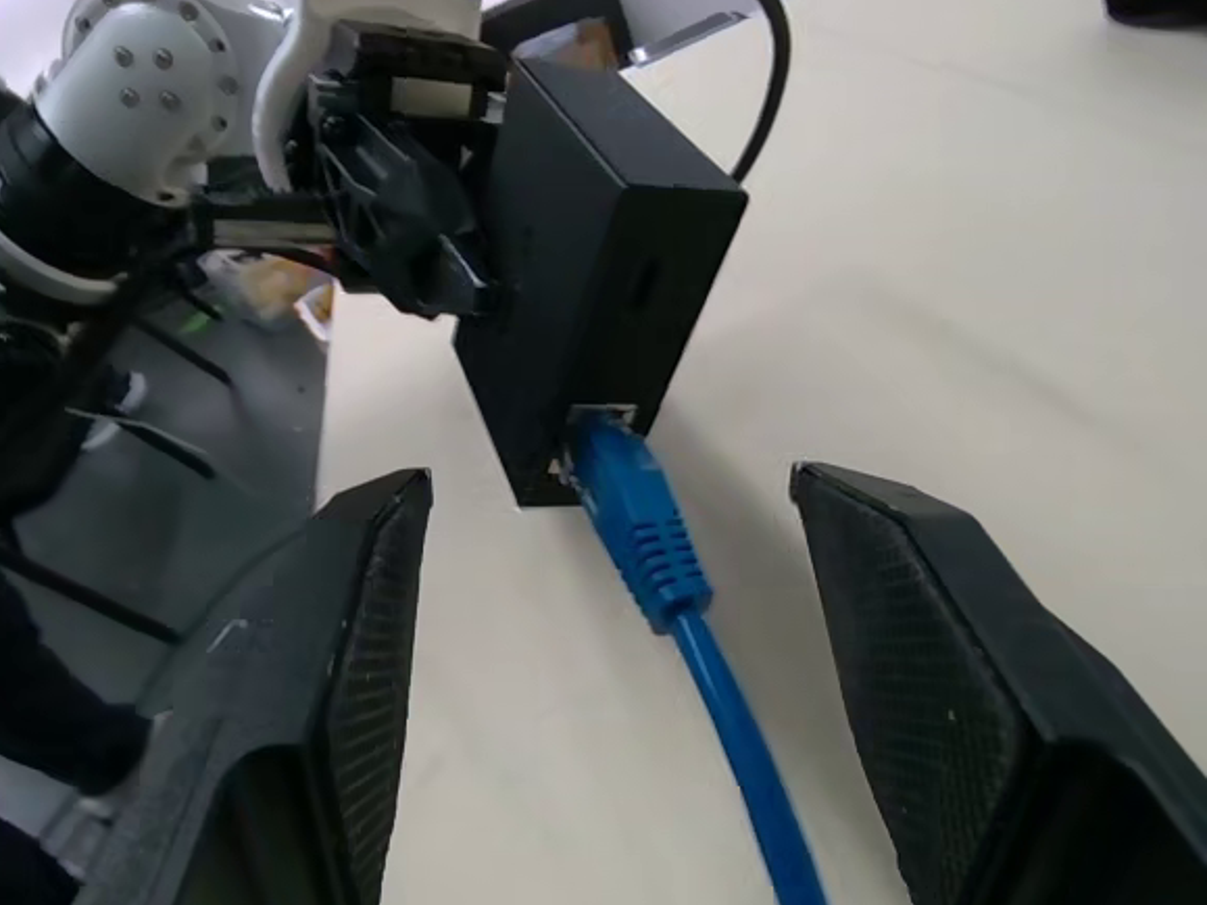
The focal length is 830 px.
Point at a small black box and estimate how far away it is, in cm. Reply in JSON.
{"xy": [607, 215], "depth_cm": 11.2}
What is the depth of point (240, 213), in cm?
17.9
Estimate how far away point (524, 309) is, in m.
0.139
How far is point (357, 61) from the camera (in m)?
0.181
